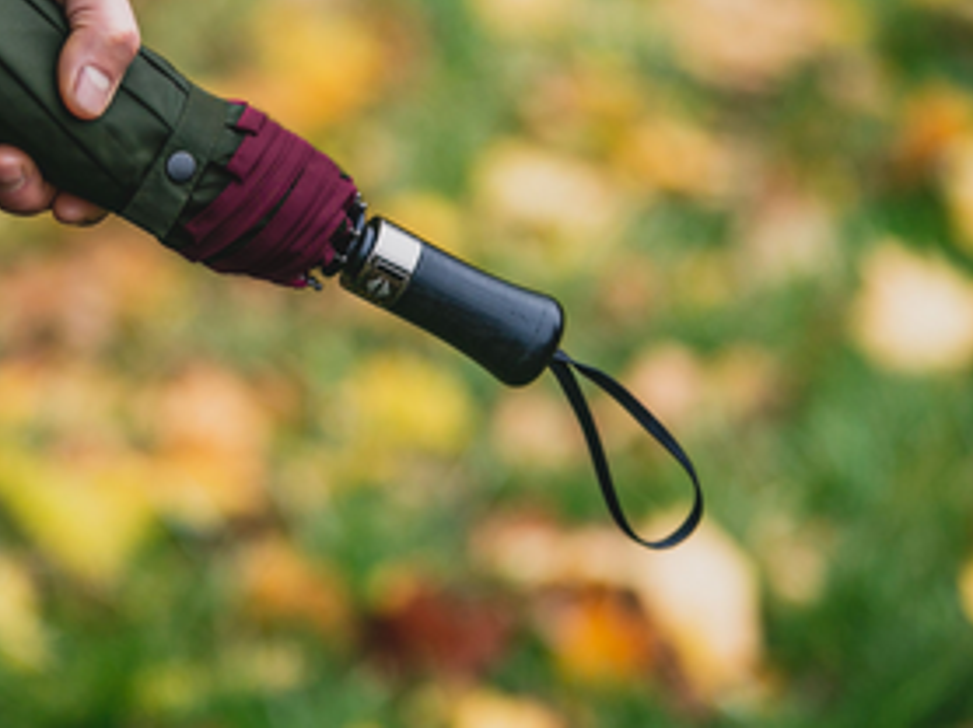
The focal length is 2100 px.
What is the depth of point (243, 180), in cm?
62.4
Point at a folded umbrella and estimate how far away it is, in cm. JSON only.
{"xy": [225, 183], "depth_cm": 62.8}
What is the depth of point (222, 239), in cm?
63.0
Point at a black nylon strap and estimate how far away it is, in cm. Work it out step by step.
Location: (603, 463)
Opposite edges: (561, 351), (684, 537)
Size in the image = sqrt((684 - 561)^2 + (537 - 351)^2) = 223 px
True size: about 6.9 cm
Depth = focal length * true size / size in the image = 2100 * 6.9 / 223 = 65.0 cm
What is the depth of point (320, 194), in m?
0.63
